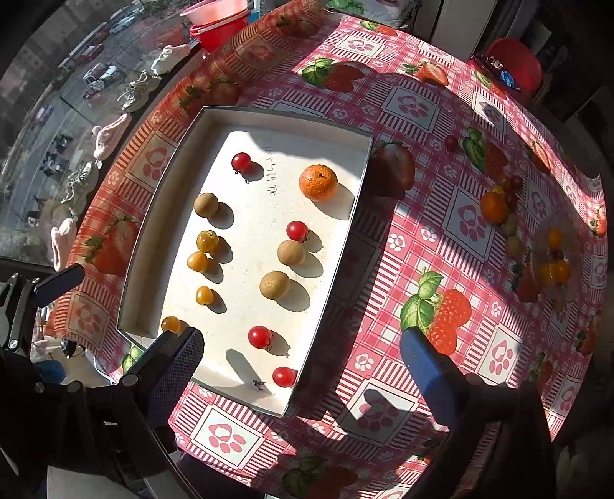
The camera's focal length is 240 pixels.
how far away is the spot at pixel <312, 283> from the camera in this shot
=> That's 22.6 cm.
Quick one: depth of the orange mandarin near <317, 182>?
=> About 20.6 cm from the camera.
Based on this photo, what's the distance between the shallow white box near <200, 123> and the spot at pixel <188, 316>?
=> It comes to 23.1 cm.
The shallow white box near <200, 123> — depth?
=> The shallow white box near <200, 123> sits about 23.7 cm away.
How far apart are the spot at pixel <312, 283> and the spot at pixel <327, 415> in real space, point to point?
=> ~14.2 cm
